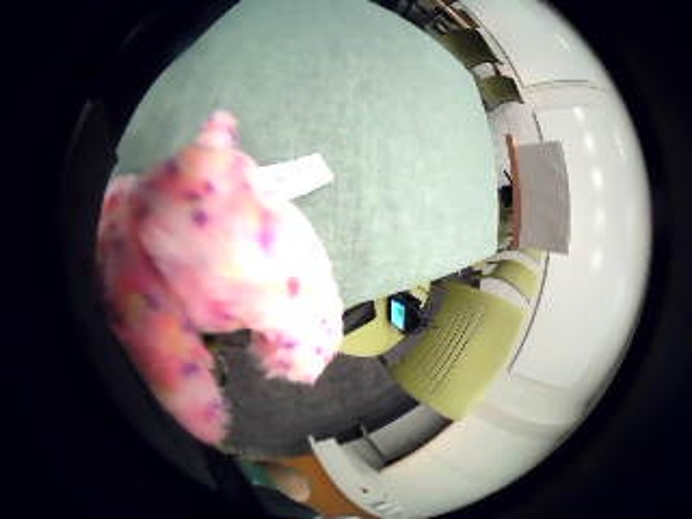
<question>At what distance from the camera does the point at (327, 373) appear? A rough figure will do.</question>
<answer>The camera is 42 inches from the point at (327, 373).</answer>
